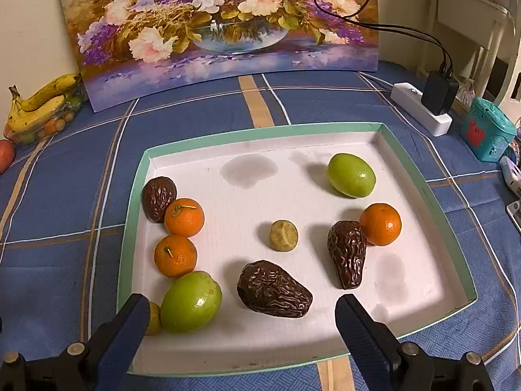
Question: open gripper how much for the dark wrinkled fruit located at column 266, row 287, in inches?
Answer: 1.3

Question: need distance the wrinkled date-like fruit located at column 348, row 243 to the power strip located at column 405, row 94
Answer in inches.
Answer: 12.9

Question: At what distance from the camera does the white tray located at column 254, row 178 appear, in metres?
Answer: 0.260

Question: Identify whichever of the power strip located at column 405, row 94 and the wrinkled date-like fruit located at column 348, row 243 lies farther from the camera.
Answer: power strip

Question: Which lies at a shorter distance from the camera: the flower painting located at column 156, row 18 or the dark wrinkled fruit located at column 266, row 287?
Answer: dark wrinkled fruit

